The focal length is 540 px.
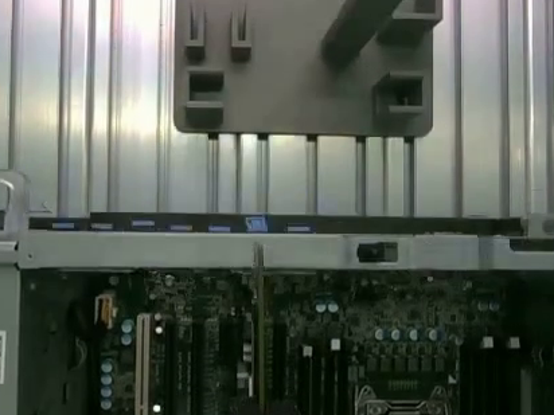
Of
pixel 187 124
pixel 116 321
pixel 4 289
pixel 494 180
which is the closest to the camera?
pixel 4 289

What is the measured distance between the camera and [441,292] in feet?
1.379

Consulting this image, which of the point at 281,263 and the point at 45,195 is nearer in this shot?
the point at 281,263

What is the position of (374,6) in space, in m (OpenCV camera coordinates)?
(0.058, -0.122, 0.331)

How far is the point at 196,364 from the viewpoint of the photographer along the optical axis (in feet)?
1.293

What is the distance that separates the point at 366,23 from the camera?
368mm

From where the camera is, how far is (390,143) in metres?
0.444

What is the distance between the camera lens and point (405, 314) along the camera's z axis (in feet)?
1.368

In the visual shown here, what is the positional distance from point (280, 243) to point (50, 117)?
256mm

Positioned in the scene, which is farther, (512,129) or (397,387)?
(512,129)

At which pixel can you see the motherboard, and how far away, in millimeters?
(205, 347), 396 millimeters

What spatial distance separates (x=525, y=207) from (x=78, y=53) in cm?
38.3

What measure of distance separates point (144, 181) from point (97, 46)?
117mm

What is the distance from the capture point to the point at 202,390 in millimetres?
393

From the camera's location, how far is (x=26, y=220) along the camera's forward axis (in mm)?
271

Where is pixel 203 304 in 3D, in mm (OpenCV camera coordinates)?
(-56, 73, 399)

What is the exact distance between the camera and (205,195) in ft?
1.387

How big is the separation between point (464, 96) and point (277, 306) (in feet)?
0.759
